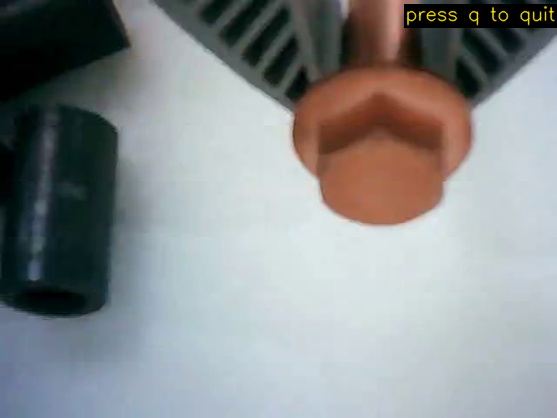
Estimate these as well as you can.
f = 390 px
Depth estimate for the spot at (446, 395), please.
8.4 in
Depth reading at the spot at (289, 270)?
7.0 in
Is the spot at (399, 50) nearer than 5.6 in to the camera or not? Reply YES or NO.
YES
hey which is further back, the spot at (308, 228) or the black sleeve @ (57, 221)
The spot at (308, 228)
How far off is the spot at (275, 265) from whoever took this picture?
7.0 in
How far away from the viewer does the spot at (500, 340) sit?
7.7 in
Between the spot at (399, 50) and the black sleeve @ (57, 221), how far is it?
4.4 in
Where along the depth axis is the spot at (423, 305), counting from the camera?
7.4 in
